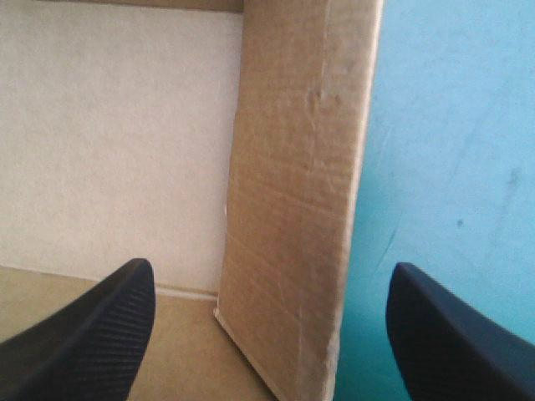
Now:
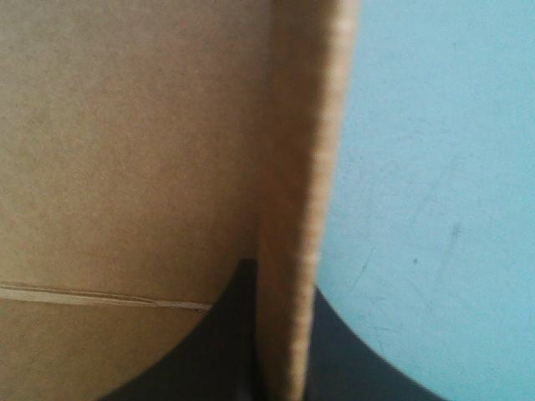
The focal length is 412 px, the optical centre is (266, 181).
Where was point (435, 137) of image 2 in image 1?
[478, 53]
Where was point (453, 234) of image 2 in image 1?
[510, 182]
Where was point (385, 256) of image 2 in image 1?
[420, 221]
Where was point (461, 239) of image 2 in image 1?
[522, 187]
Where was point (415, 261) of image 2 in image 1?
[460, 222]
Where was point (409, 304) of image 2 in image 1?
[455, 276]
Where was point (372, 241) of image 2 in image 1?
[400, 203]
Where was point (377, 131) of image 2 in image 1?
[395, 59]
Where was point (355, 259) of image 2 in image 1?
[381, 228]
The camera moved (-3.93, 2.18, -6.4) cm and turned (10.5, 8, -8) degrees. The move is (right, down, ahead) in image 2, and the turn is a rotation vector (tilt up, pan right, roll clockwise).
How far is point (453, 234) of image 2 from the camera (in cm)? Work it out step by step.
In image 1: (510, 182)
Lens distortion: small
Without the rotation = (510, 182) rotated by (-10.5, -8, 8) degrees = (435, 284)
Shift in y = 284 − 234 = 50 px
Pixels from centre = 284 − 181 = 103 px
Depth = (focal length × move down − pixels from centre × move ahead) / shift = (412 × 2.18 − 103 × (-6.4)) / 50 = (898.16 − (-659.2)) / 50 = 1557.36 / 50 = 31.1 cm
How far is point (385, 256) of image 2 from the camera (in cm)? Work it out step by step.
In image 1: (420, 221)
Lens distortion: small
Without the rotation = (420, 221) rotated by (-10.5, -8, 8) degrees = (350, 313)
Shift in y = 313 − 256 = 57 px
Pixels from centre = 313 − 181 = 132 px
Depth = (focal length × move down − pixels from centre × move ahead) / shift = (412 × 2.18 − 132 × (-6.4)) / 57 = (898.16 − (-844.8)) / 57 = 1742.96 / 57 = 30.6 cm
